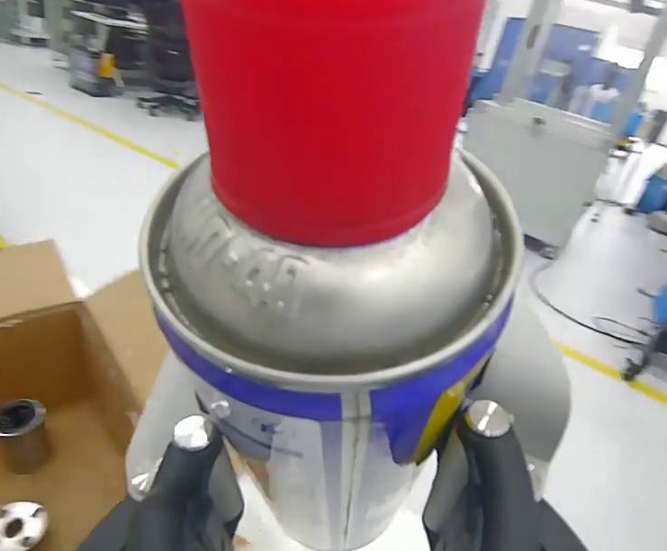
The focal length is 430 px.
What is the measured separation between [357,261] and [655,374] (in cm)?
272.0

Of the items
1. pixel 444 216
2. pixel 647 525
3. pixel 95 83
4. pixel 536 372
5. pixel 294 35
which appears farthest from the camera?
pixel 95 83

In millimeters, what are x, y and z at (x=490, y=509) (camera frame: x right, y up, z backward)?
(26, -40, -68)

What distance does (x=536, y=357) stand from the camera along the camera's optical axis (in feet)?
0.31

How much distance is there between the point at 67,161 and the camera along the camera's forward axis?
293.4 cm

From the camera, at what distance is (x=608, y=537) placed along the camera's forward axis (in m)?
1.21

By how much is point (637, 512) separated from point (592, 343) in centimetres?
111.9

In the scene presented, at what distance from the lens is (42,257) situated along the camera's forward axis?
1.729 feet

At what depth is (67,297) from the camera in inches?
19.30

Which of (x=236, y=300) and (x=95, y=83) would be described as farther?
(x=95, y=83)

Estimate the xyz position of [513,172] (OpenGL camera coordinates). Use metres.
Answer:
(1.344, 0.772, -3.315)

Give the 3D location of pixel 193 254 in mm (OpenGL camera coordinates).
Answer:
(-22, 3, -68)

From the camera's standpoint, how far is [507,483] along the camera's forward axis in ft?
0.23

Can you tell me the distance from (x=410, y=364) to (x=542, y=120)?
3551 mm

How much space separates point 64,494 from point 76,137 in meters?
3.55

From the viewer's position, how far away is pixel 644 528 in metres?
1.26

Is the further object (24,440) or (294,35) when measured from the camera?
(24,440)

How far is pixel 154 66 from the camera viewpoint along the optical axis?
4.35 meters

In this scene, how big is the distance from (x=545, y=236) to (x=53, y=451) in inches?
138.40

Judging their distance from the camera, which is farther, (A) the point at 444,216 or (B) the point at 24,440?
(B) the point at 24,440

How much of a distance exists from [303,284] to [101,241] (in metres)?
2.45

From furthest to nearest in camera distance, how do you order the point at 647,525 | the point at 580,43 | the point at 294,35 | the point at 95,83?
the point at 95,83
the point at 580,43
the point at 647,525
the point at 294,35

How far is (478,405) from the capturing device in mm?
84
